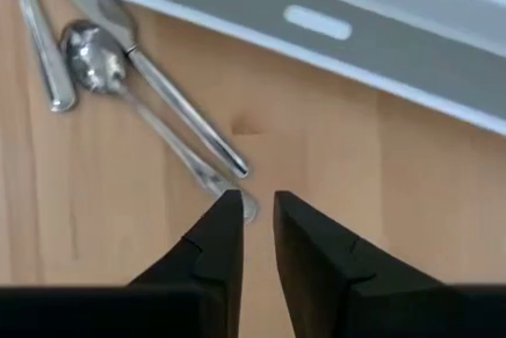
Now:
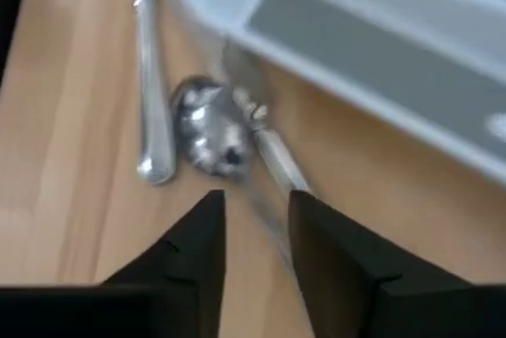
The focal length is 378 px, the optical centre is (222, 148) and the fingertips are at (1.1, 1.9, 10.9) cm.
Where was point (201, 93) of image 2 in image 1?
[83, 34]
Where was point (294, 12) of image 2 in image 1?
out of view
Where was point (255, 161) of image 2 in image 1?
[134, 77]
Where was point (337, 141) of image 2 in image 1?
[187, 49]
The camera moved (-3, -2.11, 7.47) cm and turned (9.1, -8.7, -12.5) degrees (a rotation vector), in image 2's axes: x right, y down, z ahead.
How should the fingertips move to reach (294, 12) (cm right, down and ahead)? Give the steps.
In image 1: out of view, so can't triangulate
Estimated depth ≈ 19.6 cm
Right of the camera = (x - centre x) · depth / focal length = (294 - 222) · 19.6 / 378 = 3.7 cm
Down from the camera = (y - centre y) · depth / focal length = (12 - 148) · 19.6 / 378 = -7.1 cm
From the fingertips = (right, down, depth) - fingertips = (3.7, -7.1, 19.6) - (1.1, 1.9, 10.9) = (2.6, -9.0, 8.7) cm
Between the fingers? no
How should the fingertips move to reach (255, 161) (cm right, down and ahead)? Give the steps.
In image 1: (134, 77)
Lens distortion: small
With the camera's turn undone = (134, 77) rotated by (-9.1, 8.7, 12.5) degrees = (204, 128)
Shift in x = 204 - 255 = -51 px
Pixels from centre = 204 - 222 = -18 px
Depth = (focal length · move right - pixels from centre · move ahead) / shift = (378 · (-3) - (-18) · 7.47) / (-51) = (-1134 - (-134.46)) / (-51) = -999.54 / (-51) = 19.6 cm
Right of the camera = (x - centre x) · depth / focal length = (255 - 222) · 19.6 / 378 = 1.7 cm
Down from the camera = (y - centre y) · depth / focal length = (161 - 148) · 19.6 / 378 = 0.7 cm
From the fingertips = (right, down, depth) - fingertips = (1.7, 0.7, 19.6) - (1.1, 1.9, 10.9) = (0.6, -1.2, 8.7) cm
Between the fingers? no
